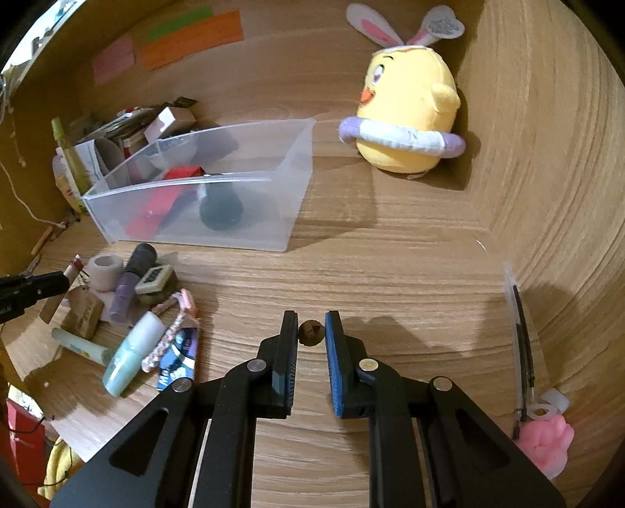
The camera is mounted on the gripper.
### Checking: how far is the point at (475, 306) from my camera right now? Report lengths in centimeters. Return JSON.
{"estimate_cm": 14.8}

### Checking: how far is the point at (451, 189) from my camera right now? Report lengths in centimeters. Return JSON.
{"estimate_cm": 26.5}

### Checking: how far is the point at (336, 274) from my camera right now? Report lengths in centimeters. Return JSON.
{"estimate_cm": 18.4}

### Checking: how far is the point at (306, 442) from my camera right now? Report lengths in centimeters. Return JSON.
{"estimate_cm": 10.1}

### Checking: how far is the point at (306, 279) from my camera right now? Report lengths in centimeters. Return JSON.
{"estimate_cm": 18.2}

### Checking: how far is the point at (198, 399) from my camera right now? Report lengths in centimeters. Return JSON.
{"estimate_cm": 6.2}

